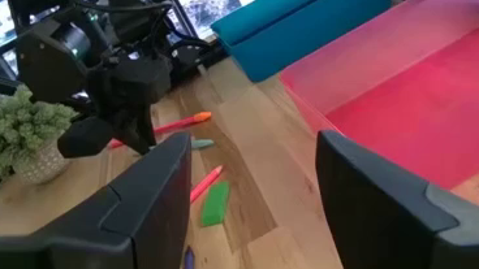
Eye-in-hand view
To center on the pink pencil at (215, 173), the arm must translate left.
In the wrist view, the vertical jog that puts the tool tip in line with the pink pencil at (215, 173) is 20.6 centimetres down.
The pink pencil at (215, 173) has a depth from the camera of 46.2 centimetres.
